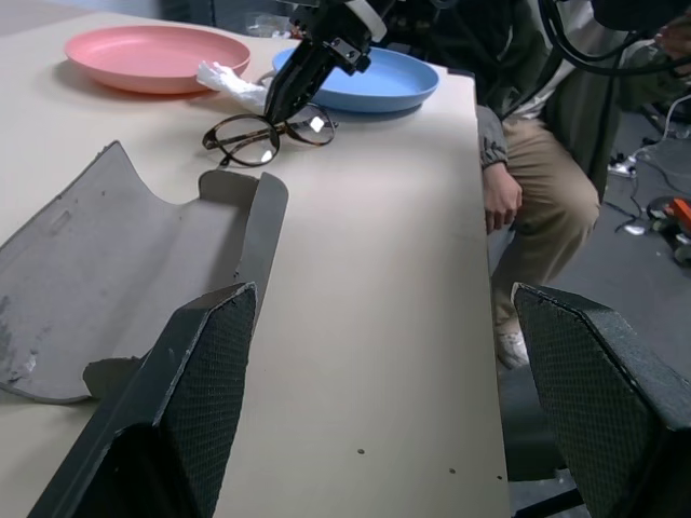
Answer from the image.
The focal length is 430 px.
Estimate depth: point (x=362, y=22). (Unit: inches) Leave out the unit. 12.7
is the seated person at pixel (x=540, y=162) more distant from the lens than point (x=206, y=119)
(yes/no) Yes
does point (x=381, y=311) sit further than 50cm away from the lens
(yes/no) No
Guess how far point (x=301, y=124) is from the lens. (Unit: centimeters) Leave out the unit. 41.3
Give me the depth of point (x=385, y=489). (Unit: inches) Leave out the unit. 6.4
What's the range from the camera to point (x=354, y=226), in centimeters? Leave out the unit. 29.8
